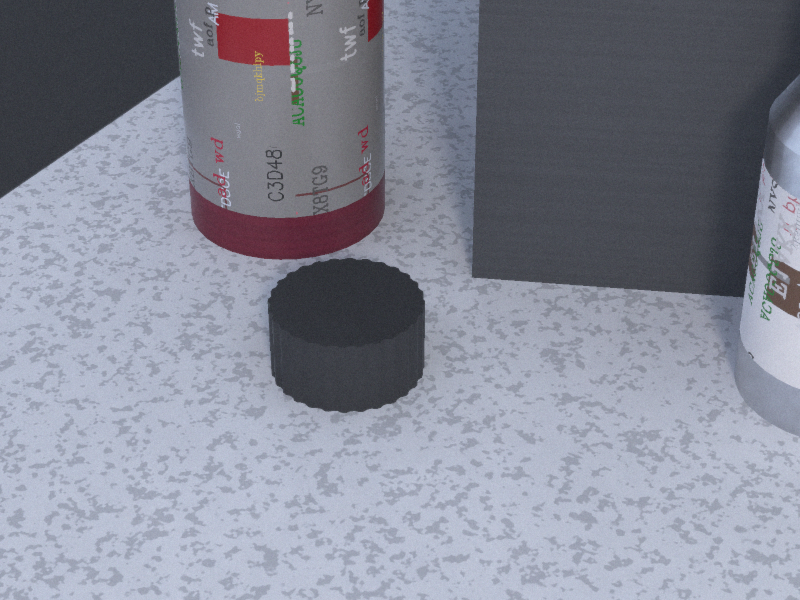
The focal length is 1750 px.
### The cap at (347, 334) and the point at (391, 140): which one is nearer to the camera?
The cap at (347, 334).

### Quick check: how far is the cap at (347, 334) from the point at (639, 583)?
Approximately 10.2 centimetres.

### Distance of the point at (605, 489) relative to the point at (674, 368)?
Approximately 5.6 centimetres.

### Tell me the distance from the camera to the point at (193, 165).
Approximately 52.9 centimetres.

### Pick the nearer of the point at (194, 217) and the point at (602, 6).
The point at (602, 6).

### Can you tell if the point at (639, 583) is more than 97 centimetres away from the camera?
No.

### How far into the scene is the point at (605, 489), counting from the camera?
Approximately 44.2 centimetres.

### How far does the point at (674, 368) lie from the point of view of this shot?
Approximately 48.4 centimetres.

